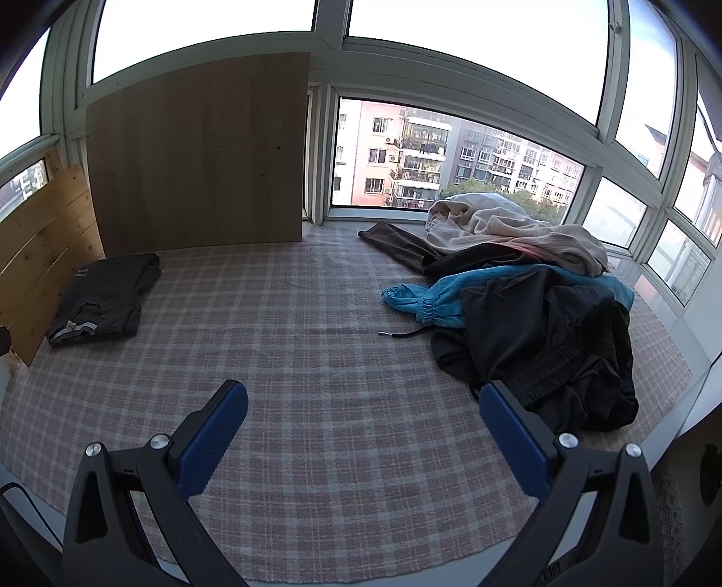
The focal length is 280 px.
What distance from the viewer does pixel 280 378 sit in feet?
1.19

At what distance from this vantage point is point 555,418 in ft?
0.92

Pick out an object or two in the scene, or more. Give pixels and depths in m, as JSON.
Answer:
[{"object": "black garment", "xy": [550, 342], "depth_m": 0.311}, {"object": "blue garment", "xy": [442, 294], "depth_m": 0.431}, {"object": "brown strip", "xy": [397, 244], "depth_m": 0.640}, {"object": "cream garment", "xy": [510, 235], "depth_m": 0.483}]

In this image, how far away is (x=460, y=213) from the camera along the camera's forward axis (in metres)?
0.69

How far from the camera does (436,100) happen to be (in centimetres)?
50.1

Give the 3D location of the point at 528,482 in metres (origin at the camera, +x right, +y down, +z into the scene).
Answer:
(0.055, 0.060, 0.064)

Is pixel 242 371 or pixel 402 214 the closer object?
pixel 242 371

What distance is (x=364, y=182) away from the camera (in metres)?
0.70

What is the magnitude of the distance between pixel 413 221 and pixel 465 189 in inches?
8.03

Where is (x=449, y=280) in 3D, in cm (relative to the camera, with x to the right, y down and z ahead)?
(14.5, -3.5, 44.4)

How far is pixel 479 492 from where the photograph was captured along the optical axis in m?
0.26

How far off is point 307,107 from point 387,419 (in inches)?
23.92

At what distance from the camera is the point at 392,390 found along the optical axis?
367 mm

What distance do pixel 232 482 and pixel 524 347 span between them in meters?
0.40

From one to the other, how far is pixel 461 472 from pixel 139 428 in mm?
432

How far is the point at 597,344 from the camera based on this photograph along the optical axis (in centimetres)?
30.1

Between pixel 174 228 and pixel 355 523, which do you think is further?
pixel 174 228

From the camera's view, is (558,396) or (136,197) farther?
(136,197)
